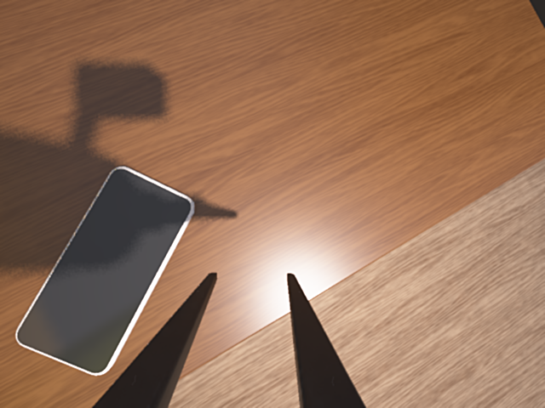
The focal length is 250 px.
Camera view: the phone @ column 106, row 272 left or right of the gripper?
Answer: left
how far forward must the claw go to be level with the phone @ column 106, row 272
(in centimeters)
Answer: 6.3 centimeters
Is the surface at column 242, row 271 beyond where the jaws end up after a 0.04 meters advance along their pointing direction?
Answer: yes
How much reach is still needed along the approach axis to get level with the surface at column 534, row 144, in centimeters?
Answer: 16.6 centimeters
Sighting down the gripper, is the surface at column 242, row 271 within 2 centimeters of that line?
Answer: no
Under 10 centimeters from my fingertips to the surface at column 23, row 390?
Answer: no
